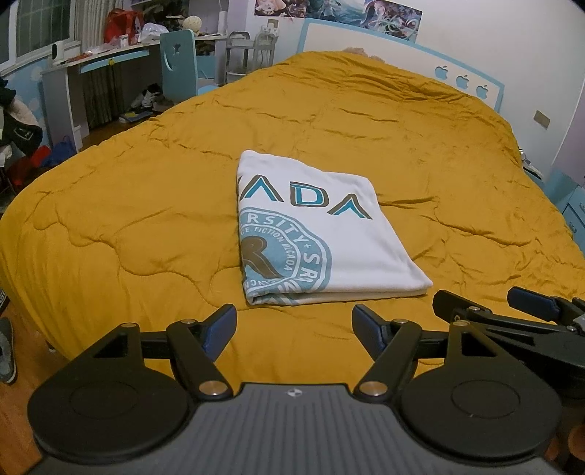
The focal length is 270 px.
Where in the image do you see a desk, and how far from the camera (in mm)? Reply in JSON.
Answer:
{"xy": [95, 62], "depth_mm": 1258}

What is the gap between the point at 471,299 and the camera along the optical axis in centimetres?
36.9

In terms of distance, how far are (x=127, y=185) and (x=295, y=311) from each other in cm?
39.0

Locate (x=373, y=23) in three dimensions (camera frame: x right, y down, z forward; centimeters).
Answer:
(57.6, -164.5, 144.8)

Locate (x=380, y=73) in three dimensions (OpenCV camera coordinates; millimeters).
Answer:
(527, -1075, 1394)

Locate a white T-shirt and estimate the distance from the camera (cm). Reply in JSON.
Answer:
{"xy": [322, 234], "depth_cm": 39.1}

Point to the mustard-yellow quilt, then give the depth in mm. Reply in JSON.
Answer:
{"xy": [146, 205], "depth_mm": 395}

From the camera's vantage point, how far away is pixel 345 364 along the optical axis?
0.264 m

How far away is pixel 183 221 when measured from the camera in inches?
15.04

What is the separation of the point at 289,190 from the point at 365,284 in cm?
22.6

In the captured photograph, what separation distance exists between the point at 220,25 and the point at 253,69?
0.521 meters

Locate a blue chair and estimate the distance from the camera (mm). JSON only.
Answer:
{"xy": [179, 66], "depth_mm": 1082}

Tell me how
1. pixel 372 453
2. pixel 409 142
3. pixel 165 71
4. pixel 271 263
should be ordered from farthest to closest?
pixel 165 71 → pixel 409 142 → pixel 271 263 → pixel 372 453

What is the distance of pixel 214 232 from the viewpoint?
0.379m

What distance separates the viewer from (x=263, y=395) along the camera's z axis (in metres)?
0.060

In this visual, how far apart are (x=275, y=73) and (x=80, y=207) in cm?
133.0

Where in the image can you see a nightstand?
(574,205)

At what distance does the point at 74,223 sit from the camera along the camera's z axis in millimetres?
335

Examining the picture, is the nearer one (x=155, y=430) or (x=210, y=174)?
(x=155, y=430)

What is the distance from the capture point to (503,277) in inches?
16.01

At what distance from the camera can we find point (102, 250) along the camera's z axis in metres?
0.310

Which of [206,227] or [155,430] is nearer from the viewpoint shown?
[155,430]
